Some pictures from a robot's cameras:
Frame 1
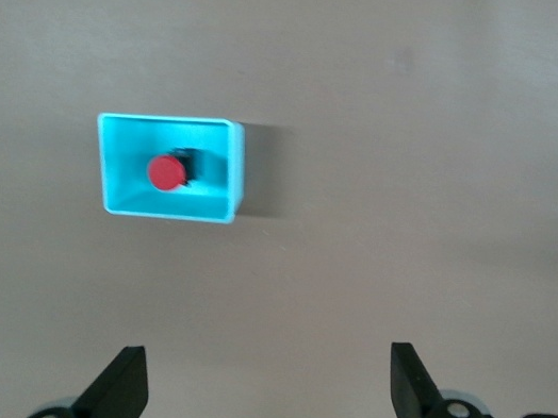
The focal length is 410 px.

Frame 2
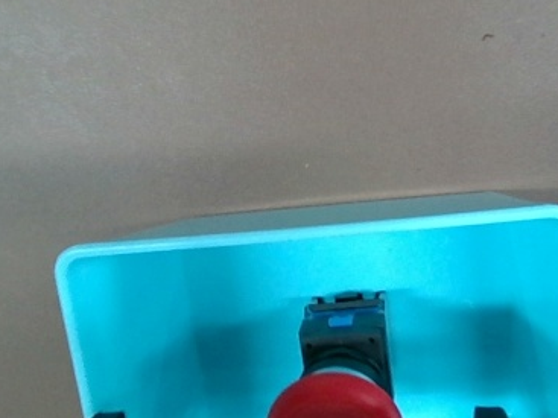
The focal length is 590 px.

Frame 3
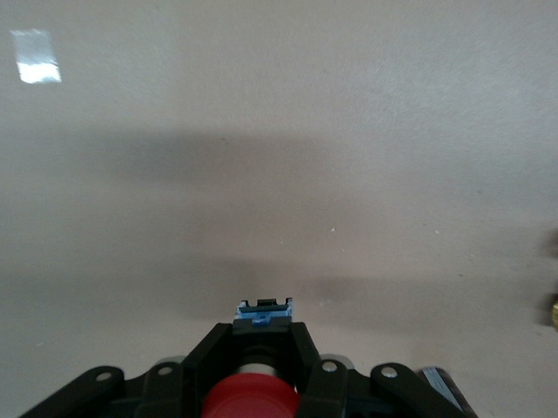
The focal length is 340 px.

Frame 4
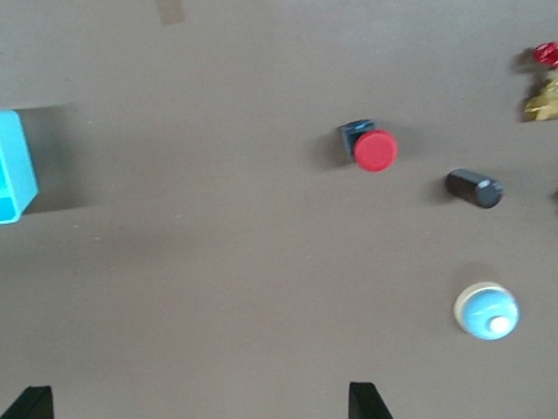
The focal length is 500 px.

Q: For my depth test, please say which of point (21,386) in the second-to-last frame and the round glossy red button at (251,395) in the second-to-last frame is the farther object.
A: The more distant is point (21,386) in the second-to-last frame.
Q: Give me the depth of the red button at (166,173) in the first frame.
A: The depth is 16.8 in.
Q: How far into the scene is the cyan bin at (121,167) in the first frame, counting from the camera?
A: Maybe 18.6 in.
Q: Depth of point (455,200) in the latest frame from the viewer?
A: Looks like 22.2 in.
